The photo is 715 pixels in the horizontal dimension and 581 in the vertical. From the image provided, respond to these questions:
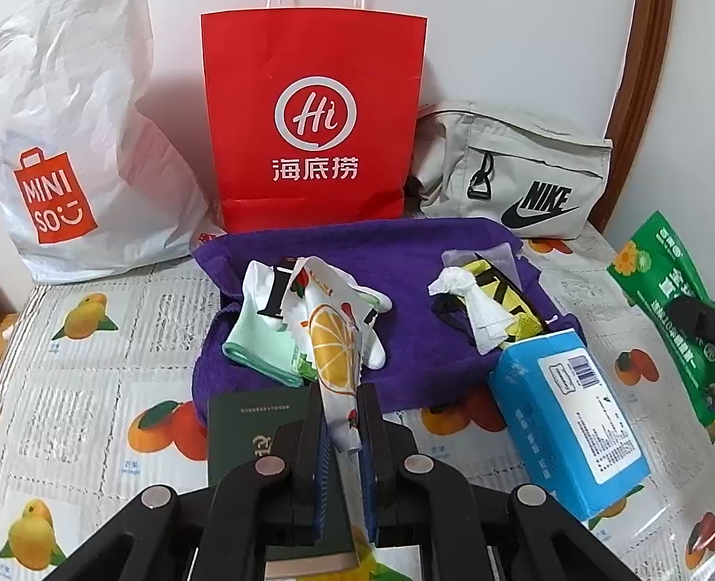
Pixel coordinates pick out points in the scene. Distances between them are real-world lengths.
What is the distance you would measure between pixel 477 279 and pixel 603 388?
0.173m

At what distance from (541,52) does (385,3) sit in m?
0.276

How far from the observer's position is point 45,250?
0.290 metres

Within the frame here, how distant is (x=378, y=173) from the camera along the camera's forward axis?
414 mm

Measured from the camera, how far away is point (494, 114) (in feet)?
1.312

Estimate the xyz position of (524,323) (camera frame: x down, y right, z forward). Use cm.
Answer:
(3.1, 16.5, 33.3)

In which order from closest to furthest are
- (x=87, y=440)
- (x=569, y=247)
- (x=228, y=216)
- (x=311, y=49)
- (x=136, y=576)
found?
(x=136, y=576) → (x=87, y=440) → (x=311, y=49) → (x=228, y=216) → (x=569, y=247)

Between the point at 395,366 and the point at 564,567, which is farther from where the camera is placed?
the point at 395,366

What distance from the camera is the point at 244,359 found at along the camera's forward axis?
27.1 cm

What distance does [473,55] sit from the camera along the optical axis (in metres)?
0.447

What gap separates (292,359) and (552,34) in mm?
626

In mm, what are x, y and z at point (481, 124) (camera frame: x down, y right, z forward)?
(-208, 157, 408)

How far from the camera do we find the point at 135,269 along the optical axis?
378 mm

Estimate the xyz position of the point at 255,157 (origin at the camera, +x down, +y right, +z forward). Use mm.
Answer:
(-148, -111, 374)

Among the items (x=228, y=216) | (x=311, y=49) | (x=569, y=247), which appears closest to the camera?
(x=311, y=49)

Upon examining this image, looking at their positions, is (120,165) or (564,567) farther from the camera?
(120,165)

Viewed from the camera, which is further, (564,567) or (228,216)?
(228,216)

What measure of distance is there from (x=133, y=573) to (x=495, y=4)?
63.9cm

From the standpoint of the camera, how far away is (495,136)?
1.358ft

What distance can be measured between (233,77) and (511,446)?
0.432 m

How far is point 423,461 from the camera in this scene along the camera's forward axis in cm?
8.0

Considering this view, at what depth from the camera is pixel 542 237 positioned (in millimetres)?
508

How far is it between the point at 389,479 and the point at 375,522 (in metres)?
0.011
